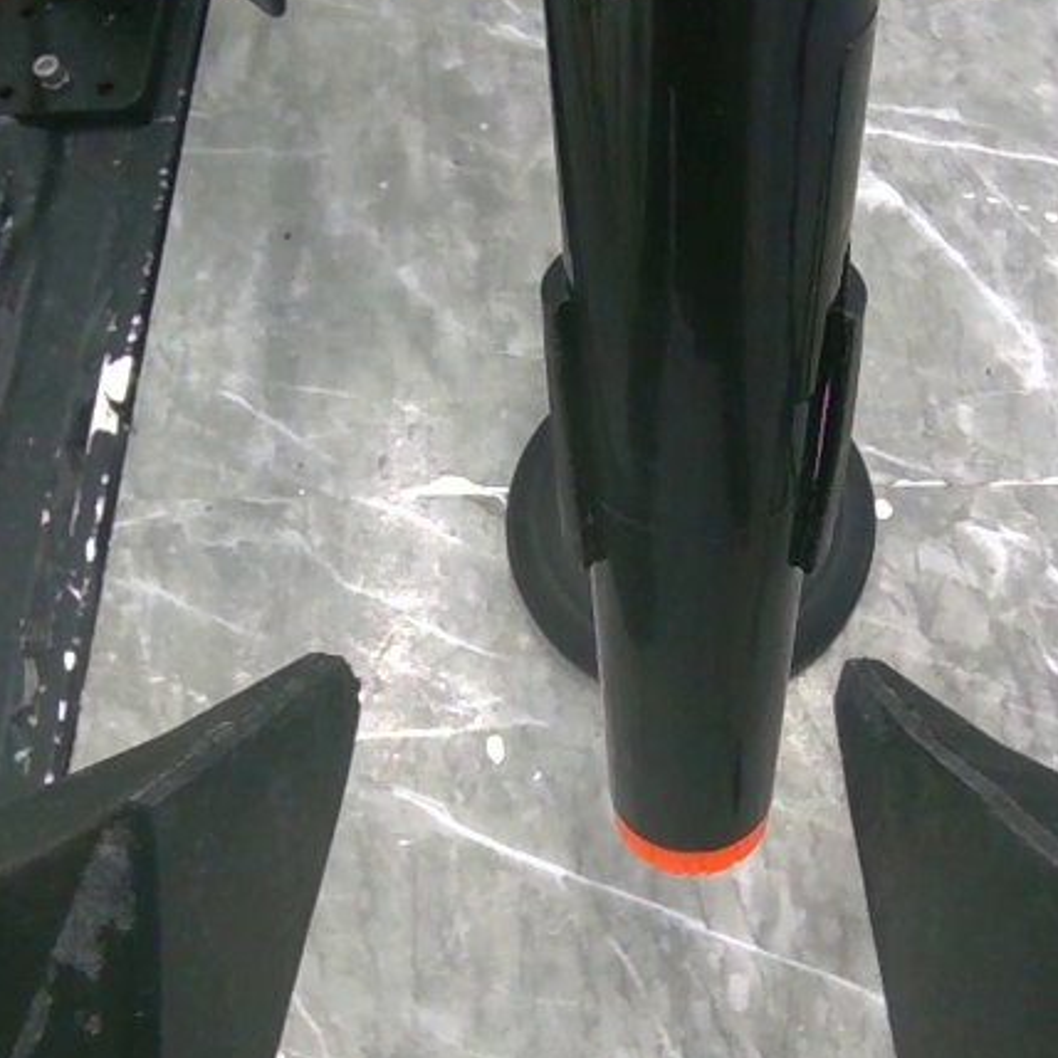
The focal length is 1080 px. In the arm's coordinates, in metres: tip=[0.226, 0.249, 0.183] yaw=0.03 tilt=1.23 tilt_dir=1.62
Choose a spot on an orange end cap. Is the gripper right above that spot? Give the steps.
Orange end cap: at (690, 863)
Where the gripper would land: (610, 743)
Error right in the image ≈ 0.013 m
Error up in the image ≈ -0.018 m
Image right, in the arm's axes = (cos(yaw), sin(yaw)) = (cos(0.03), sin(0.03)) = (1.000, 0.030)
Image up, in the arm's axes = (-sin(yaw), cos(yaw)) = (-0.030, 1.000)
Move = error right × image right + error up × image up = 0.013 × (1.000, 0.030) + (-0.018) × (-0.030, 1.000) = (0.014, -0.018) m
Goal = tip + move = (0.226, 0.249) + (0.014, -0.018) = (0.240, 0.231) m
Length of the move = √(0.014² + (-0.018)²) = 0.023 m
Lined up (within 0.02 m)? 0.023 ≥ 0.02, so no
